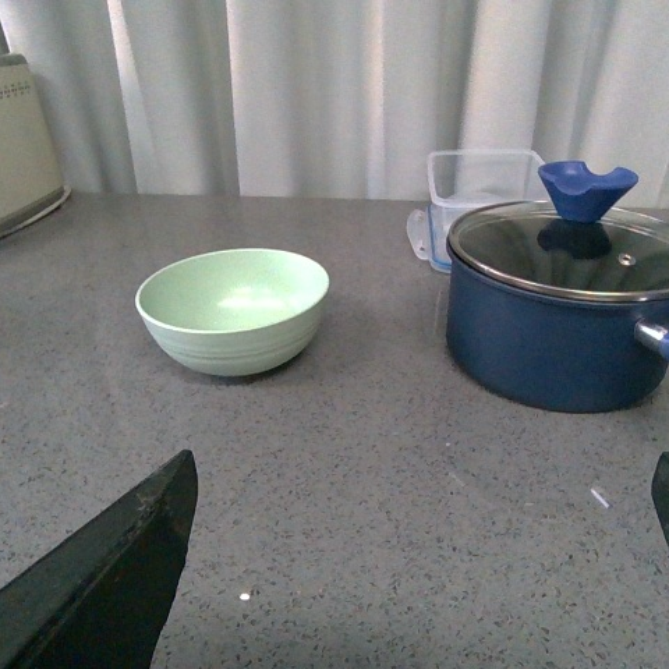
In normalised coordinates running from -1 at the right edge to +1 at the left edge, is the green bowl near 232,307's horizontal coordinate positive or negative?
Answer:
positive
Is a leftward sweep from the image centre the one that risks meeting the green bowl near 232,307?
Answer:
yes
